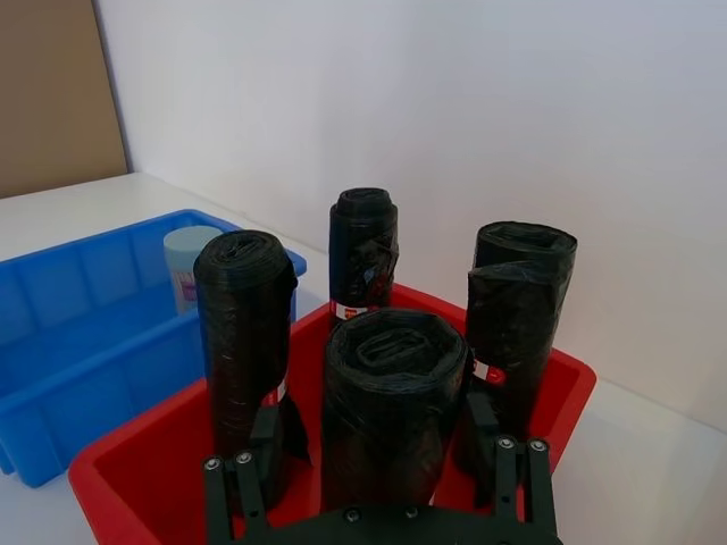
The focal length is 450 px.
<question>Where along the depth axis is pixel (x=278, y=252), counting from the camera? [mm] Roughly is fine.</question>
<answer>193 mm.</answer>
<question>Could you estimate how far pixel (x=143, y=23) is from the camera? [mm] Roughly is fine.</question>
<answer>605 mm.</answer>
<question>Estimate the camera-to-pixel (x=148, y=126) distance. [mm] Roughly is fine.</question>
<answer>702 mm.</answer>
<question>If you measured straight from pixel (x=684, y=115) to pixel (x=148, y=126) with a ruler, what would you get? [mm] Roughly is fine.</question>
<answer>700 mm.</answer>
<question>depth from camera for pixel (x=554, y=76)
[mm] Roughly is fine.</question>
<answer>313 mm.</answer>
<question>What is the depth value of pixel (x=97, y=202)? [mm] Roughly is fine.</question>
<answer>643 mm.</answer>
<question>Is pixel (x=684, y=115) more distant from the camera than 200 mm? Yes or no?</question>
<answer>Yes.</answer>
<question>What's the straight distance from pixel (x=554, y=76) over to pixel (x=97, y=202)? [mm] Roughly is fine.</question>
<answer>617 mm.</answer>
